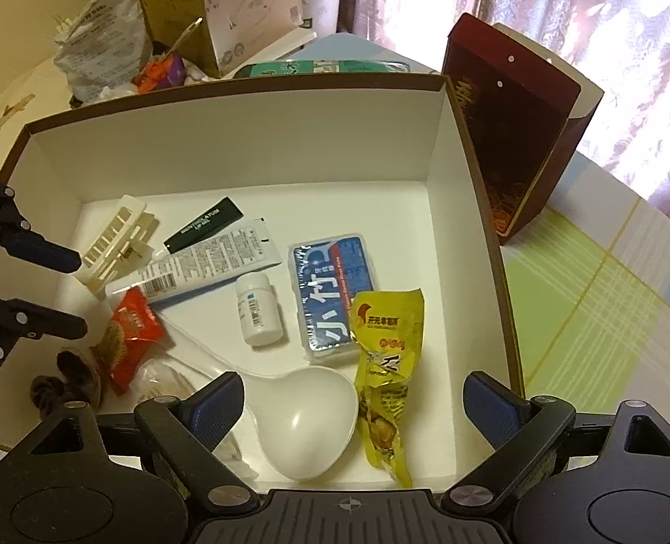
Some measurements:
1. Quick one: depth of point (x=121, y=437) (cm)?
It's 7.8cm away.
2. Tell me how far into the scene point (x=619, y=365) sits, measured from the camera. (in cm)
The camera is 26.9cm from point (x=619, y=365).
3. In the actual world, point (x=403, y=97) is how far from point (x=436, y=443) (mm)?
Around 229mm, point to point.
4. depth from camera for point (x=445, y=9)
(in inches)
The camera is 43.5in from point (x=445, y=9).
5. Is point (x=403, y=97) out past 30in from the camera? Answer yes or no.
No
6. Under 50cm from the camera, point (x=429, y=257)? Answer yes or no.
Yes
